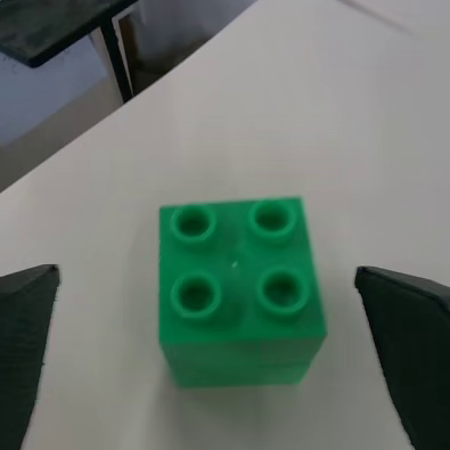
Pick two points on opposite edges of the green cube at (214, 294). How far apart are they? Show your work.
Physical span ≈ 3.3 cm
Edge pixels: (158, 298), (317, 289)
Apparent span = √((317 − 158)² + (298 − 289)²) = 159 px
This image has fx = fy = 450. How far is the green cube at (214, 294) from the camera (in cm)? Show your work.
Distance = focal length × physical span ÷ apparent span = 450 × 3.3 ÷ 159 = 9.3 cm
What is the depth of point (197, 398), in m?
0.12
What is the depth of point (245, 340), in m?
0.09
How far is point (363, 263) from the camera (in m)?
0.12
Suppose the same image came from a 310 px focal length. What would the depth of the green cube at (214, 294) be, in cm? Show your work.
Distance = focal length × physical span ÷ apparent span = 310 × 3.3 ÷ 159 = 6.4 cm
